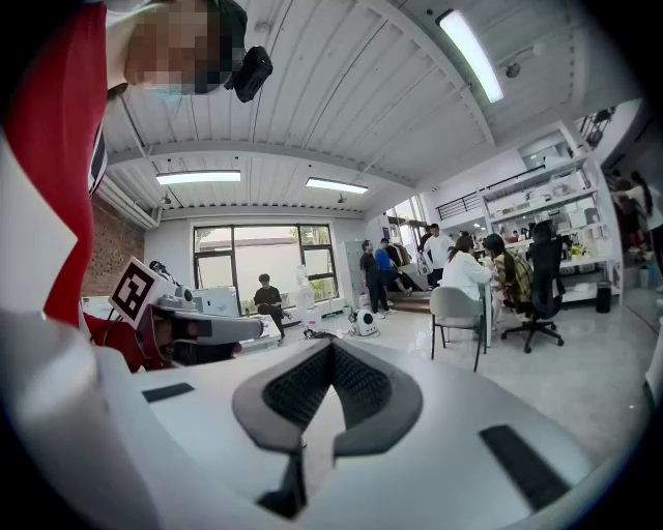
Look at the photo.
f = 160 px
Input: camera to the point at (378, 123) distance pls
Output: It's roughly 1.52 meters from the lens.
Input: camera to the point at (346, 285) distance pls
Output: It's roughly 3.57 meters from the lens.
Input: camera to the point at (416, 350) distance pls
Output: It's roughly 1.39 meters from the lens.
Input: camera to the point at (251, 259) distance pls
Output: It's roughly 3.26 meters from the lens.
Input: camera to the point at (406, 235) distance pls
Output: It's roughly 5.03 meters from the lens.
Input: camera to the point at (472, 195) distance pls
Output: It's roughly 3.86 meters from the lens.
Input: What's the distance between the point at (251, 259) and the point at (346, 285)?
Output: ~2.24 meters
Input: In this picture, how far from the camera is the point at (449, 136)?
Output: It's roughly 1.61 meters from the lens.
